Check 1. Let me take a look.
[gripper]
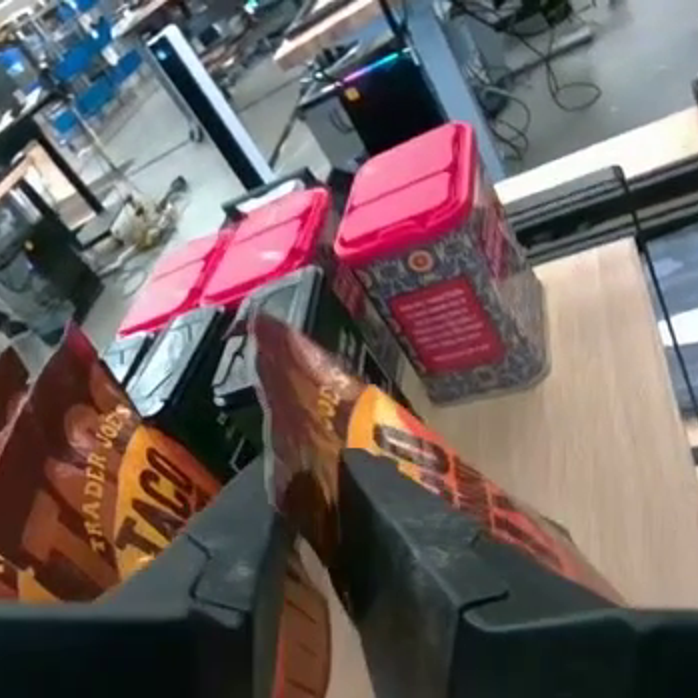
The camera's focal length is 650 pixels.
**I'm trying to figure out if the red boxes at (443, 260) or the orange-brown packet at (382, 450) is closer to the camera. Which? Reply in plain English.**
That's the orange-brown packet.

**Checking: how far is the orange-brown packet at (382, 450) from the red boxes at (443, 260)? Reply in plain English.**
Just about 12.3 centimeters.

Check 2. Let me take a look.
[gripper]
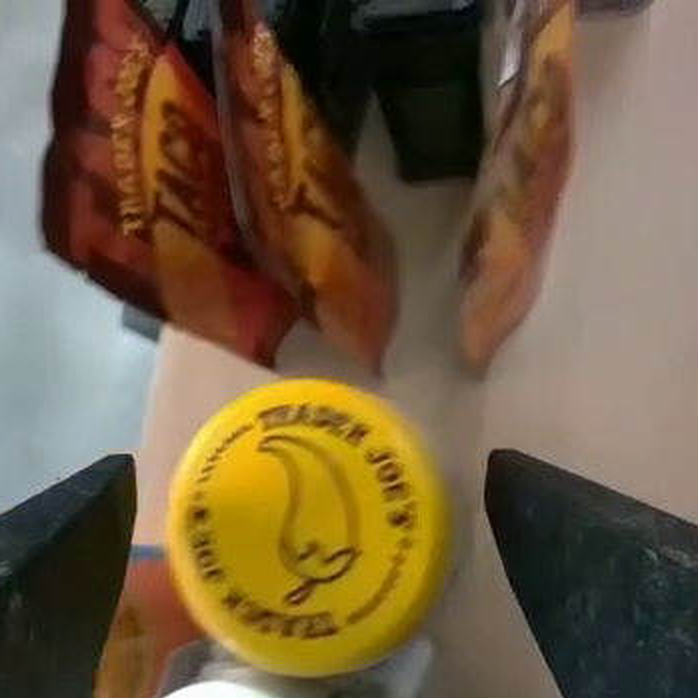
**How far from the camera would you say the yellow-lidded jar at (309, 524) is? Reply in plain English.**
Roughly 10.7 centimeters.

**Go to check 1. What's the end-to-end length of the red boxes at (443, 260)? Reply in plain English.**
Roughly 9.8 centimeters.

